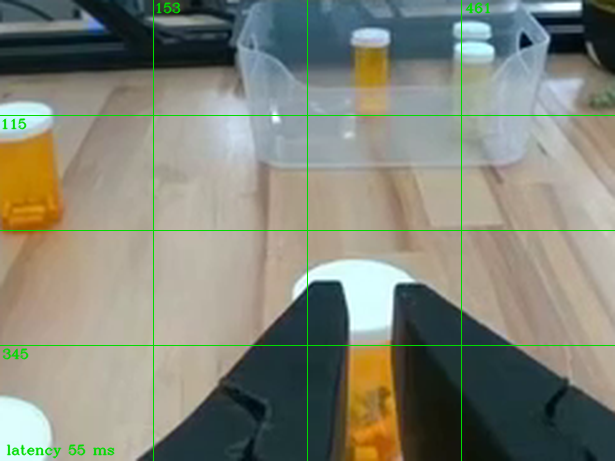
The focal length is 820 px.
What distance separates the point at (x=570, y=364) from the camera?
35.5 cm
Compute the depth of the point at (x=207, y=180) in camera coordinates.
52.4 cm
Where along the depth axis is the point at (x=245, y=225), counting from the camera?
47.3 cm
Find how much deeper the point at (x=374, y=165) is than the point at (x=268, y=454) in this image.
46.8 cm
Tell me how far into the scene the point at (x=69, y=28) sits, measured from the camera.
75.6 cm
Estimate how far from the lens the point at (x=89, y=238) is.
46.6 cm
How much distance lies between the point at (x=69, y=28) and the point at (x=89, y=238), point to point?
36.2 cm
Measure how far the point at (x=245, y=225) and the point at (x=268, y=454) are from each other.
41.0 cm
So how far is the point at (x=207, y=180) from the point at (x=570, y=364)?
26.0 cm
